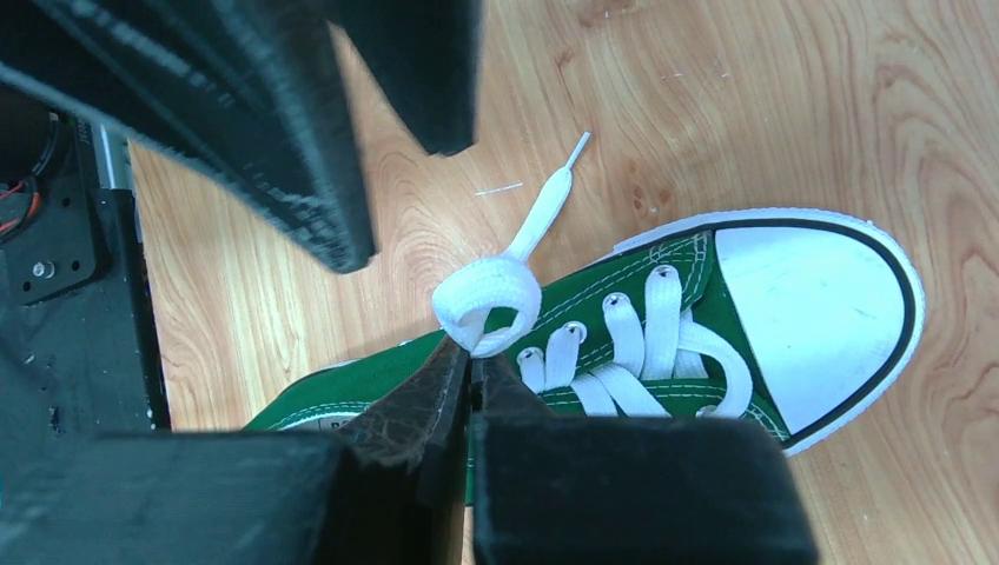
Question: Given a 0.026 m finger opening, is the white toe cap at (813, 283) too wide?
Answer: Yes.

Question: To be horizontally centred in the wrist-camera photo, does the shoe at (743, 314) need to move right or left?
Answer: Left.

